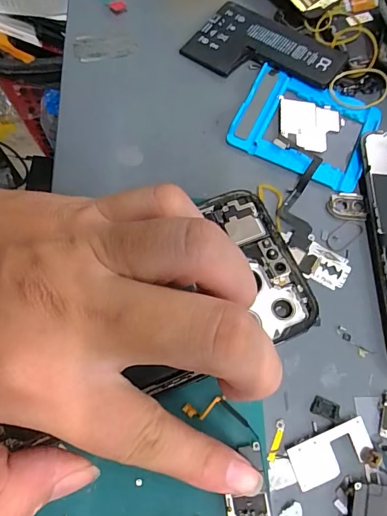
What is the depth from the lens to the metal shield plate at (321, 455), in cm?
18.2
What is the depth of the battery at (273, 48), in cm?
26.2
